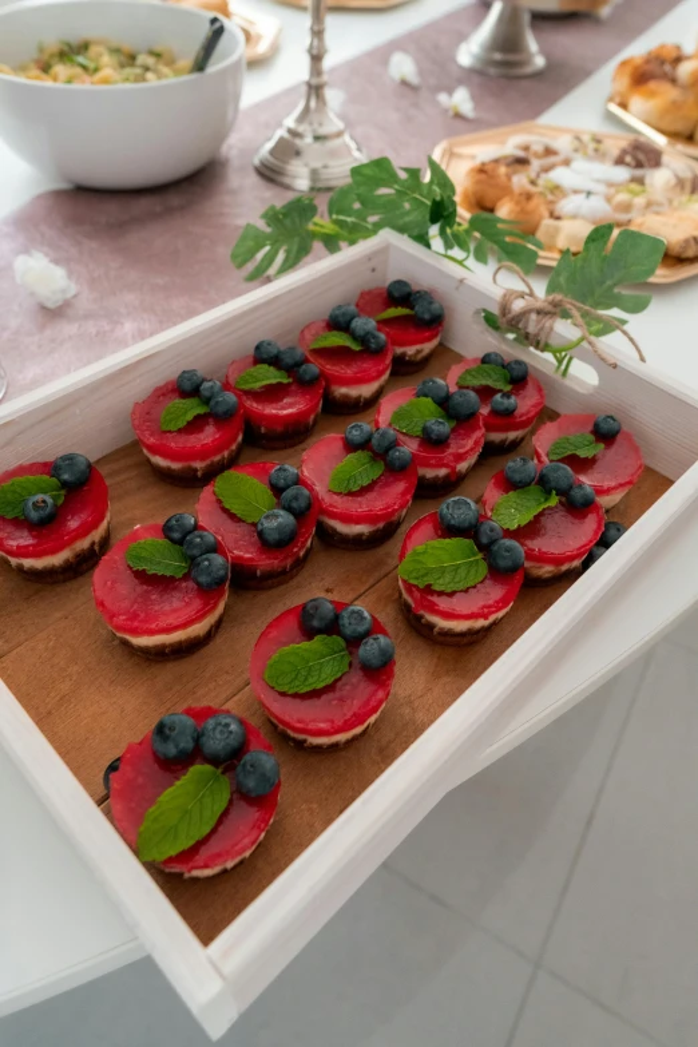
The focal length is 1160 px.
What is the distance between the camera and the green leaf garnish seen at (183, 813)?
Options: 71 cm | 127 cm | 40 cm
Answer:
40 cm
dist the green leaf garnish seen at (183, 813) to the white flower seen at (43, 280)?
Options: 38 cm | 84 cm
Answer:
38 cm
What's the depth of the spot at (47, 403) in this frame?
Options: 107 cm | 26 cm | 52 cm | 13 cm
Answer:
52 cm
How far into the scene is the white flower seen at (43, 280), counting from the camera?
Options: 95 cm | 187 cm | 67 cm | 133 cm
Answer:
67 cm
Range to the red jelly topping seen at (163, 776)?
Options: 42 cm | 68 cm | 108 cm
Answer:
42 cm
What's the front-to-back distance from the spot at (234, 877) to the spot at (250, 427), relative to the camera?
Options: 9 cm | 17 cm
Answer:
17 cm
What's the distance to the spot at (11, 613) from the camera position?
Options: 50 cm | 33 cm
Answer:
50 cm
